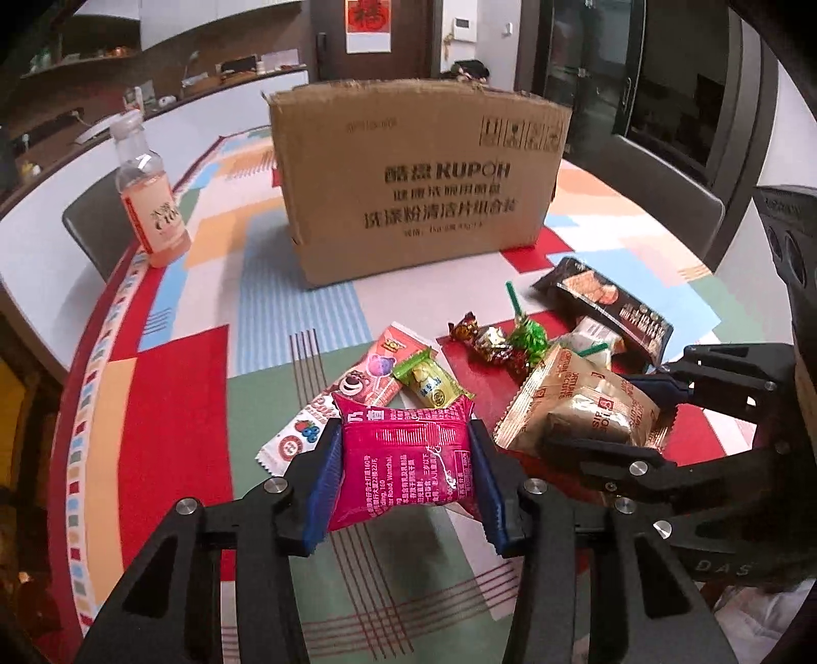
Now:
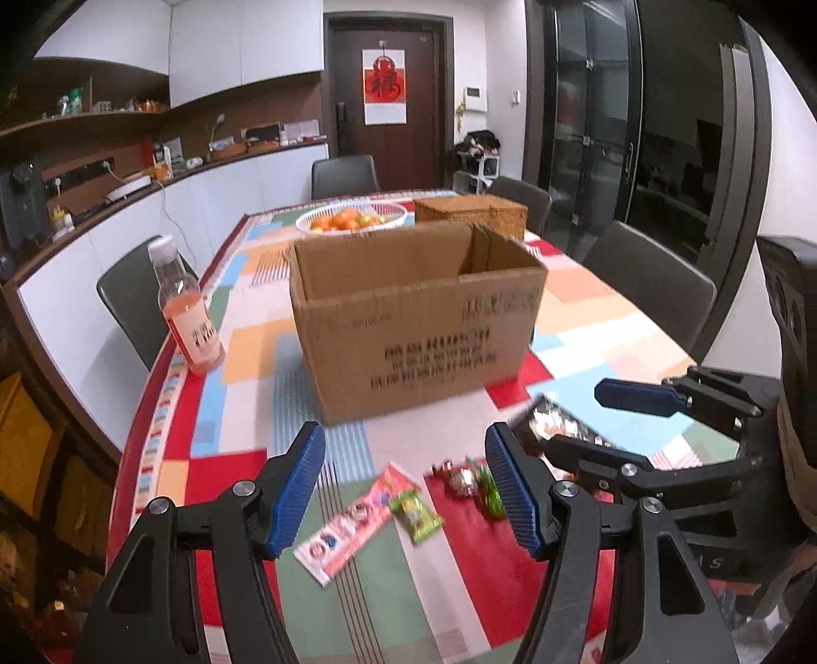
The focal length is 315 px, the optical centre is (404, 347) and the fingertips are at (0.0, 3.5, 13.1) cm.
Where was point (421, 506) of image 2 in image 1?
[440, 372]
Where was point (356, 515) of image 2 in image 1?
[346, 392]
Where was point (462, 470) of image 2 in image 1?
[490, 328]
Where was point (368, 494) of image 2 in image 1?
[363, 363]
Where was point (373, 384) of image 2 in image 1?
[368, 223]
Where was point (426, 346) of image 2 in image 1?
[436, 172]
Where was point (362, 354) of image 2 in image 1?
[356, 174]
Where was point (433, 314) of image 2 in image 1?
[446, 130]
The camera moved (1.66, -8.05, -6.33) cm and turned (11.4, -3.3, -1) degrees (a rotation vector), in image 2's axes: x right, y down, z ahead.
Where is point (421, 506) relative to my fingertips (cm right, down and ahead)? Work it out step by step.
Match in image 1: (440, 372)
Lens distortion: too large to triangulate
Estimated depth ≈ 23.8 cm
Right of the camera ≈ 1.4 cm
Down from the camera ≈ 13.2 cm
From the fingertips = (right, down, depth) - fingertips = (1.4, 13.2, 23.8) - (0.0, 3.5, 13.1) = (1.4, 9.7, 10.7) cm
Between the fingers? no
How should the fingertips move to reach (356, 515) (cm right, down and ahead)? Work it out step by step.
Match in image 1: (346, 392)
Lens distortion: too large to triangulate
Estimated depth ≈ 23.2 cm
Right of the camera ≈ -4.0 cm
Down from the camera ≈ 13.9 cm
From the fingertips = (right, down, depth) - fingertips = (-4.0, 13.9, 23.2) - (0.0, 3.5, 13.1) = (-4.0, 10.4, 10.1) cm
Between the fingers? no
